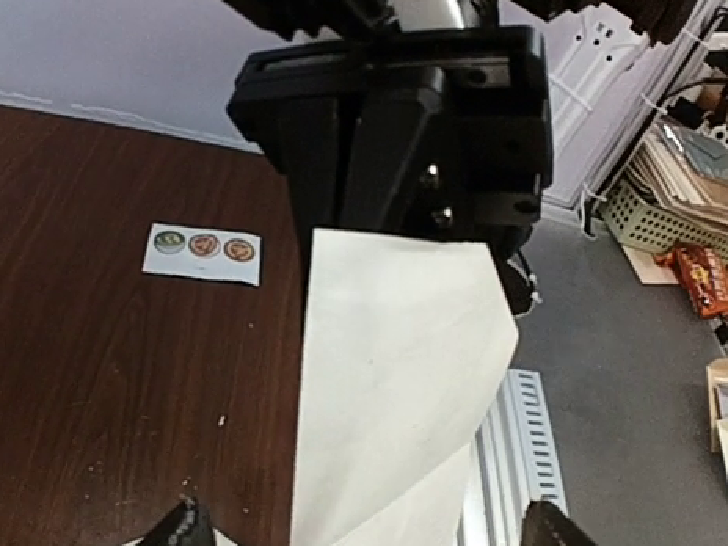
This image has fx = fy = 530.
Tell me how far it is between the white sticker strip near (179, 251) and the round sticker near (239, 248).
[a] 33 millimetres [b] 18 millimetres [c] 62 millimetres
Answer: c
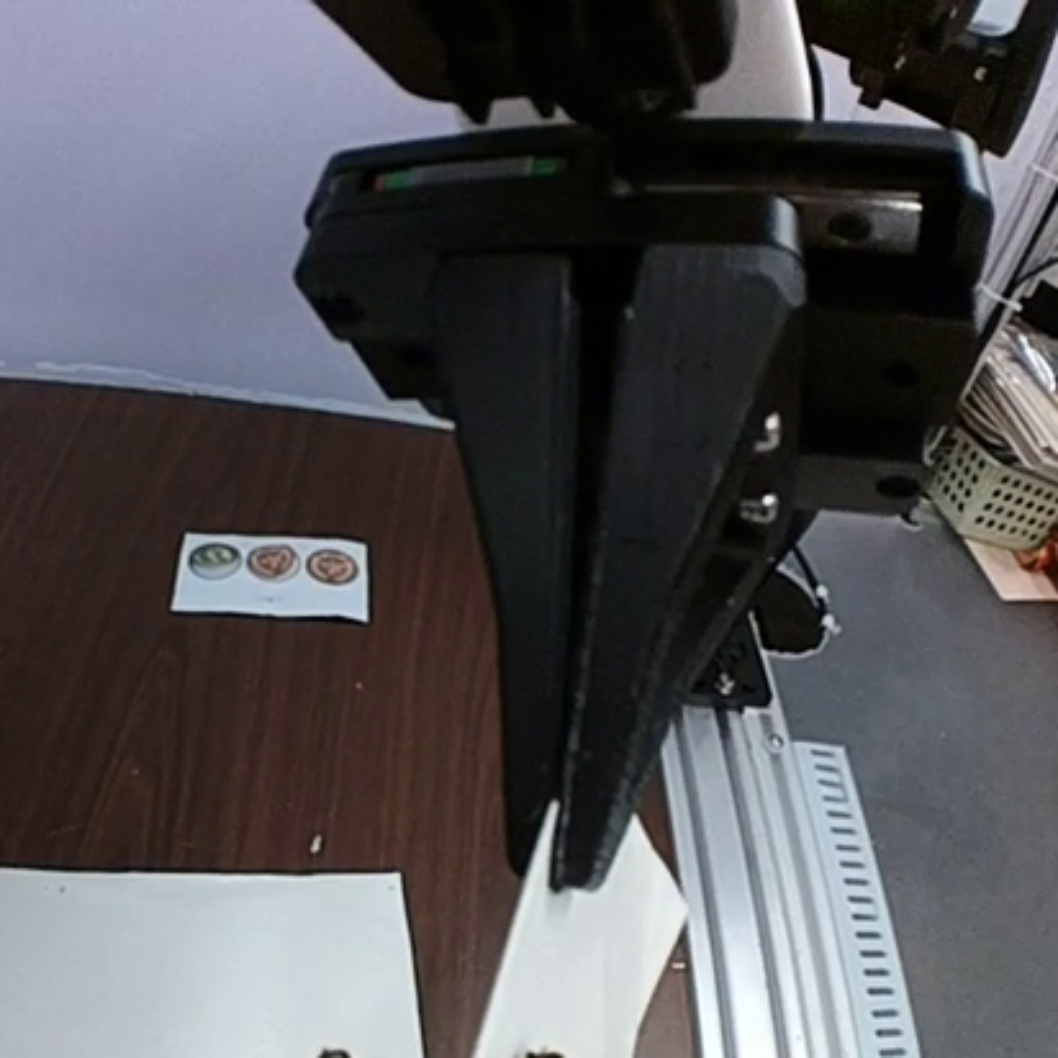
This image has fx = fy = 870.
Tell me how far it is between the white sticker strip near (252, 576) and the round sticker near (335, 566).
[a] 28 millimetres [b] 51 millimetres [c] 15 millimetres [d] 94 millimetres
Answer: b
